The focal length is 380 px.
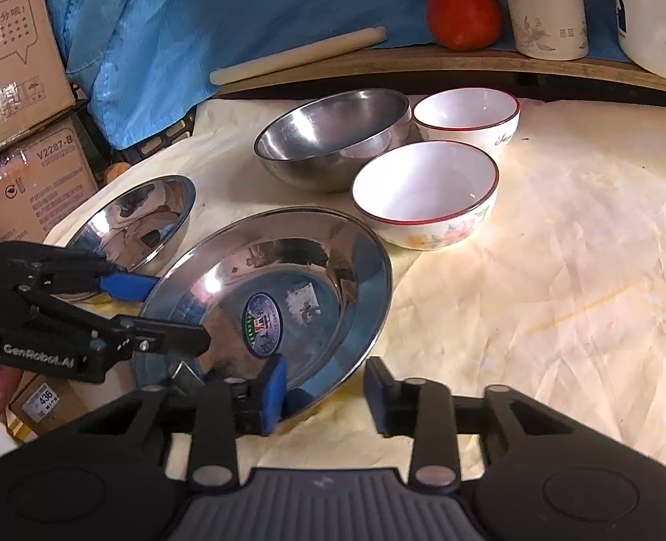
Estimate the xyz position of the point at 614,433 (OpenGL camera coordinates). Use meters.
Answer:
(0.114, -0.065, -0.113)

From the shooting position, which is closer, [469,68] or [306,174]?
[306,174]

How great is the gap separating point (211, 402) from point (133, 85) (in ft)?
1.524

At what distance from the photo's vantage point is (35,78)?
0.934ft

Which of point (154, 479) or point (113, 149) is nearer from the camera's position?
point (154, 479)

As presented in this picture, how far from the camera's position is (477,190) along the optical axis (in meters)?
0.219

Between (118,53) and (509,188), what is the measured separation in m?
0.438

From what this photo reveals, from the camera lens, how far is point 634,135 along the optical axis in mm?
218

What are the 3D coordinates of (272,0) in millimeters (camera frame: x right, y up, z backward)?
(-73, 333, -381)

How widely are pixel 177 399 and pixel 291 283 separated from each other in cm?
12.1

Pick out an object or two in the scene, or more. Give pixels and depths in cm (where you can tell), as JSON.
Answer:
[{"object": "wide steel plate", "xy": [279, 287], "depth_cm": 20.4}, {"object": "steel bowl", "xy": [335, 143]}, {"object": "deep steel plate", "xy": [140, 220], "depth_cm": 35.0}]

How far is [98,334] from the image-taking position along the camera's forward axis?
14.8 cm

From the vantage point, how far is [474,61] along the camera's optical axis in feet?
0.905

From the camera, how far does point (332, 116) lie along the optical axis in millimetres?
322

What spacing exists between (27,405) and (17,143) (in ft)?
1.195

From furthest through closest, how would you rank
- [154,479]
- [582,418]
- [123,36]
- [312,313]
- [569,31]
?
[123,36], [569,31], [312,313], [582,418], [154,479]

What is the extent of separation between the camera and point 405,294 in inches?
7.93

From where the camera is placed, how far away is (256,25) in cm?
41.1
